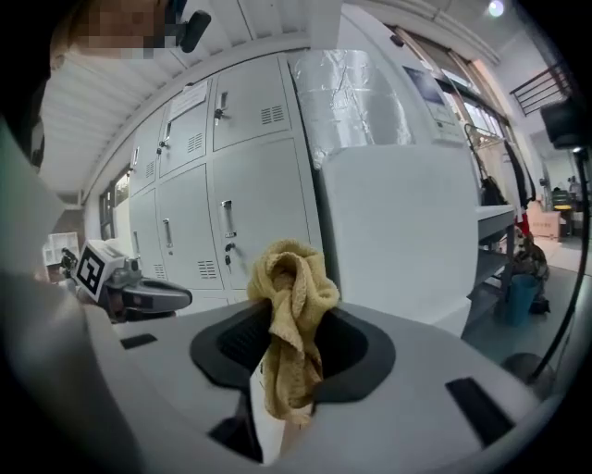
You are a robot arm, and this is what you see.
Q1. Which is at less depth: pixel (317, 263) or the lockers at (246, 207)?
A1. pixel (317, 263)

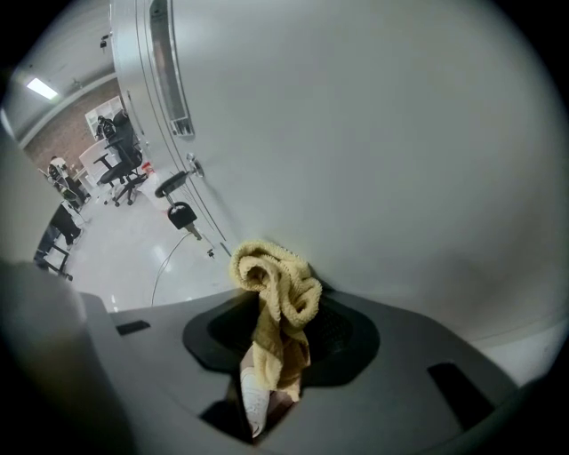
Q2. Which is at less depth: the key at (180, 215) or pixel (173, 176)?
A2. pixel (173, 176)

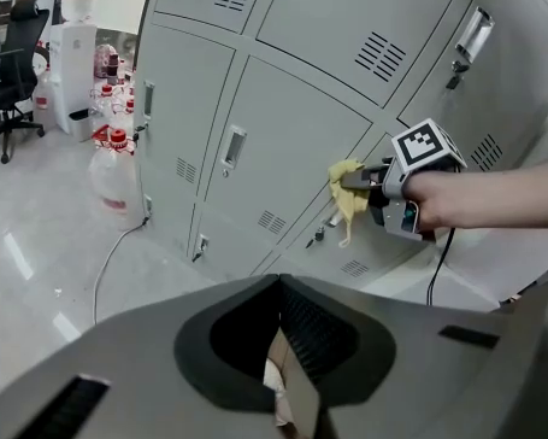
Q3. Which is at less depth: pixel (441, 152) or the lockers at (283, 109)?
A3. pixel (441, 152)

